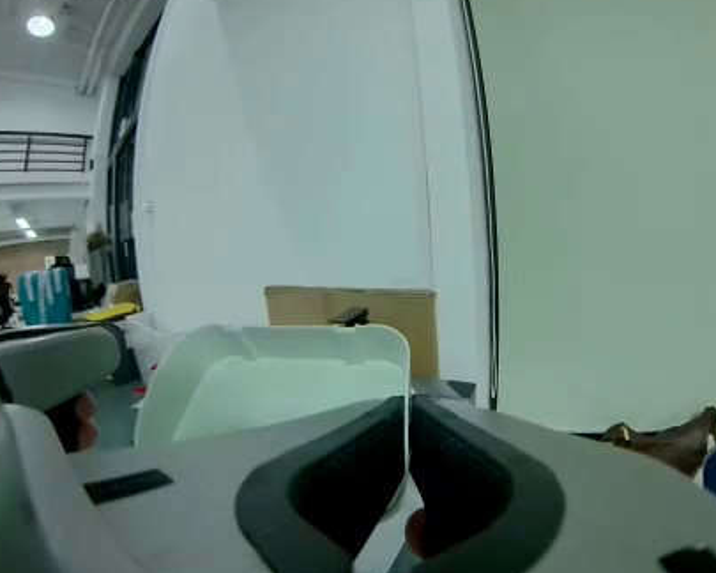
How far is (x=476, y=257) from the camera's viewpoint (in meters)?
0.54

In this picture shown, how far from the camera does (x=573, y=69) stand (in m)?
0.44

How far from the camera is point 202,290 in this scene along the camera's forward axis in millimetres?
1260

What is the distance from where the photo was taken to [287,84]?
0.78 meters

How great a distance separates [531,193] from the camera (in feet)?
1.94

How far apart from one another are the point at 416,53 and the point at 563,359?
3.068 ft

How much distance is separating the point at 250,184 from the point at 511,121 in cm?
90.6

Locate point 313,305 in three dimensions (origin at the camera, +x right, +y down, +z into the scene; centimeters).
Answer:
(-13.0, 5.5, 79.8)

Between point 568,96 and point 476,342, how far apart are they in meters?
0.72

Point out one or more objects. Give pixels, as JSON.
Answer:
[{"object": "dish", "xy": [266, 382]}]

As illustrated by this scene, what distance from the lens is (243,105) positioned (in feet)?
3.02

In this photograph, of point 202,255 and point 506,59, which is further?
point 202,255

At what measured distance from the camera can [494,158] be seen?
24.71 inches

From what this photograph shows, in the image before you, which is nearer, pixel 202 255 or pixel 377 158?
pixel 377 158

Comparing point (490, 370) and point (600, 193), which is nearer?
point (600, 193)

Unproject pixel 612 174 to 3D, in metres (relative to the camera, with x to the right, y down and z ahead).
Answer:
(0.651, -0.283, 0.458)

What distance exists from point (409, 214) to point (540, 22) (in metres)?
0.76

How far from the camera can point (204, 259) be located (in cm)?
120.6
